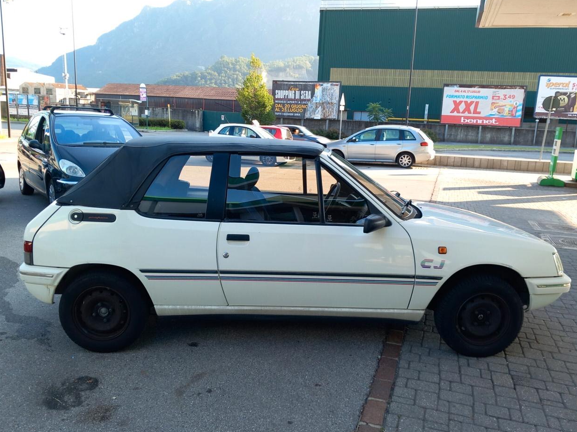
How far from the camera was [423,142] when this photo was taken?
19113 millimetres

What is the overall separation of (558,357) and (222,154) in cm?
324

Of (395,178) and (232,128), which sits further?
(232,128)

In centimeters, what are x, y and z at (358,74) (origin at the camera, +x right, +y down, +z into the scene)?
(702, -1411, 4844)

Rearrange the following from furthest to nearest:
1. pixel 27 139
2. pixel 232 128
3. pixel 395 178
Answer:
pixel 232 128 > pixel 395 178 > pixel 27 139

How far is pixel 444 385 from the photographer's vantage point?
11.7 feet

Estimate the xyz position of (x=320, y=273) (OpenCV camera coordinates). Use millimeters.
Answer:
(244, 442, 3743)

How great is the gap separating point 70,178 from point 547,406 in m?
7.10

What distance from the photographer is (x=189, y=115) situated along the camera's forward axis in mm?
44277

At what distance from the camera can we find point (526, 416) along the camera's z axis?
3178mm

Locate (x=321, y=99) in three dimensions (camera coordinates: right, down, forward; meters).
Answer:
(2.65, -9.25, 38.50)

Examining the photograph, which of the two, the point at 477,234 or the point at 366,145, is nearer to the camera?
the point at 477,234

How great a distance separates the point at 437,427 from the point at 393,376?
0.62 metres

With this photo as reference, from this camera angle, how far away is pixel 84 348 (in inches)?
156

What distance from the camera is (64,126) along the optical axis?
8.94 m

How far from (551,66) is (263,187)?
49709 millimetres

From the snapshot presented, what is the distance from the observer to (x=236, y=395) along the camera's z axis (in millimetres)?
3385

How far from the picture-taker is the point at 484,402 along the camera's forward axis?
3343mm

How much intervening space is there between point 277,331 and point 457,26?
4842 cm

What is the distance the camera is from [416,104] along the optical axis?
46.8 meters

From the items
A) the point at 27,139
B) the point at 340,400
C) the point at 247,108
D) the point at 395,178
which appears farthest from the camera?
the point at 247,108

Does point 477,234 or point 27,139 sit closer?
point 477,234

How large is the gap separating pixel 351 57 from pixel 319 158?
4739 cm
